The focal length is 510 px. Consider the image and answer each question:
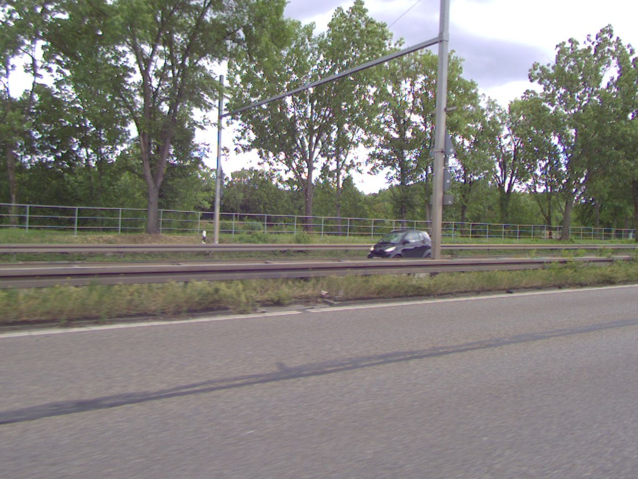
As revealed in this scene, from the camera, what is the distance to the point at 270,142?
3363 cm

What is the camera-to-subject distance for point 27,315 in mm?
7119

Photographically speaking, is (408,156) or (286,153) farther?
(408,156)

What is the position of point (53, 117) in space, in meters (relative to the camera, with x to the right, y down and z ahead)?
(-15.64, -6.89, 28.35)

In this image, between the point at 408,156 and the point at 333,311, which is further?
the point at 408,156

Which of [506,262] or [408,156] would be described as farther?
[408,156]

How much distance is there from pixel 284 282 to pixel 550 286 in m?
7.90

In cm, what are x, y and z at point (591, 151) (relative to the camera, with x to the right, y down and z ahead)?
(2056, -649, 4040)

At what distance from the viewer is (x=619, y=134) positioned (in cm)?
3955

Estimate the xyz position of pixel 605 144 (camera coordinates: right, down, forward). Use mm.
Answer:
(21238, -6828, 39756)

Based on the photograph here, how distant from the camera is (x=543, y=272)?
14.7 meters

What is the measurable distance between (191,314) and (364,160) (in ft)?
119

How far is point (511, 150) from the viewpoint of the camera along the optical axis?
51.3 metres

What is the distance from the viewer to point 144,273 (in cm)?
879

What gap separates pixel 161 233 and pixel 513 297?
55.1 ft

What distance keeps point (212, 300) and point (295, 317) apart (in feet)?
5.17

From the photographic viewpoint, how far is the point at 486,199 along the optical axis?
2087 inches

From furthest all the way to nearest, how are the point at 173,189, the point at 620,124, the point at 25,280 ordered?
the point at 620,124 > the point at 173,189 > the point at 25,280

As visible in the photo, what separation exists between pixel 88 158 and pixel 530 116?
34.7m

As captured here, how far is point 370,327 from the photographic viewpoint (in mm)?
7692

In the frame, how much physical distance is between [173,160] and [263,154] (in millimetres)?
7604

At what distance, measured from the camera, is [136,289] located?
26.7ft

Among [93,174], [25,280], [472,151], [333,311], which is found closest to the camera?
[25,280]
